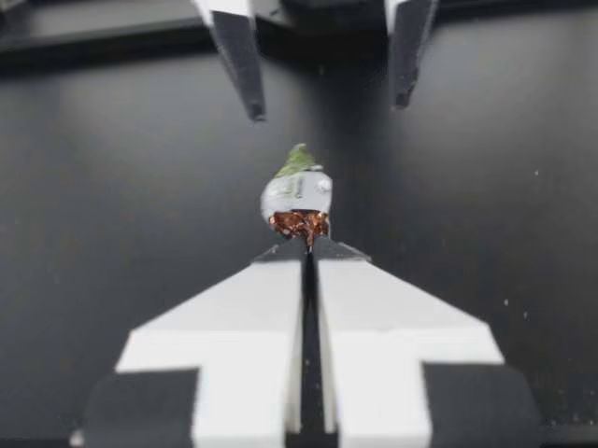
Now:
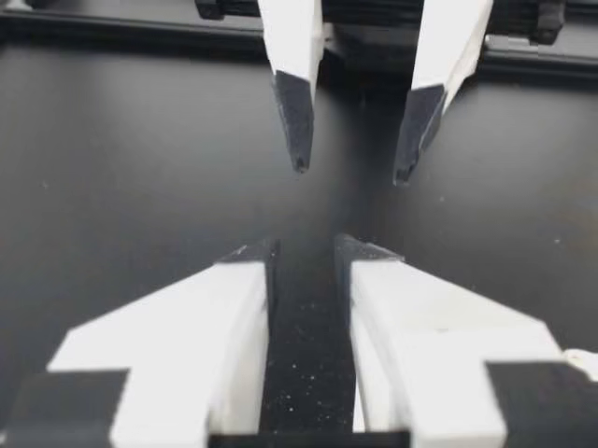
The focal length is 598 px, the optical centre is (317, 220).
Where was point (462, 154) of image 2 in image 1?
[430, 102]
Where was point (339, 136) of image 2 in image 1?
[303, 110]
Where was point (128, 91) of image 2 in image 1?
[84, 107]
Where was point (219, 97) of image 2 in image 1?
[176, 94]
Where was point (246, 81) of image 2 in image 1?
[200, 72]
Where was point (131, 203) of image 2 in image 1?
[104, 221]
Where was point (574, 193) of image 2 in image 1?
[551, 120]
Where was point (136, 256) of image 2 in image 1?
[117, 274]
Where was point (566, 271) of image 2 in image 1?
[555, 202]
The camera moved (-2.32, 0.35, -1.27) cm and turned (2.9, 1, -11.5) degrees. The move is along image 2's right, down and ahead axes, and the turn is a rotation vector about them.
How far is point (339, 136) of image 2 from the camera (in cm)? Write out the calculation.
Match in image 1: (303, 110)
Lens distortion: small
With the camera's turn undone = (303, 110) rotated by (-2.9, -1, 11.5) degrees = (312, 139)
Shift in x = 312 - 339 = -27 px
Pixels from centre = 312 - 317 = -5 px
Depth = (focal length * move right - pixels from centre * move ahead) / shift = (598 * (-2.32) - (-5) * (-1.27)) / (-27) = (-1387.36 - 6.35) / (-27) = -1393.71 / (-27) = 51.6 cm
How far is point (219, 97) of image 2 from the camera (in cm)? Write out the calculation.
Match in image 1: (176, 94)
Lens distortion: small
With the camera's turn undone = (176, 94) rotated by (-2.9, -1, 11.5) degrees = (191, 98)
Shift in x = 191 - 219 = -28 px
Pixels from centre = 191 - 317 = -126 px
Depth = (focal length * move right - pixels from centre * move ahead) / shift = (598 * (-2.32) - (-126) * (-1.27)) / (-28) = (-1387.36 - 160.02) / (-28) = -1547.38 / (-28) = 55.3 cm
